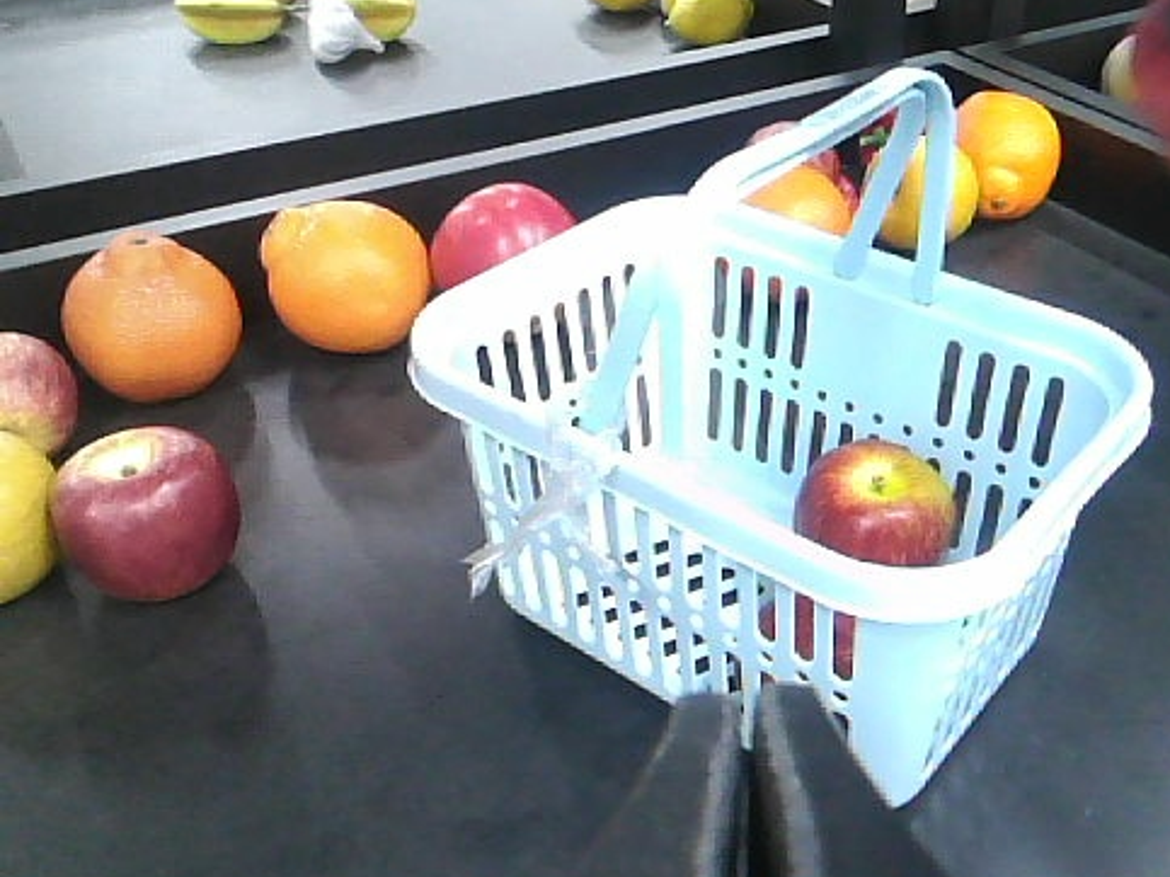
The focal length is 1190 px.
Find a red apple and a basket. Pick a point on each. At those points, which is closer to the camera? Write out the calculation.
Red apple: at (875, 502), depth ≈ 52.7 cm
Basket: at (660, 514), depth ≈ 41.5 cm
Comparison: 41.5 < 52.7
Closer to the camera: basket
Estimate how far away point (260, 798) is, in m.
0.49
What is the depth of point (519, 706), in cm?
53.0
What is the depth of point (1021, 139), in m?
0.88
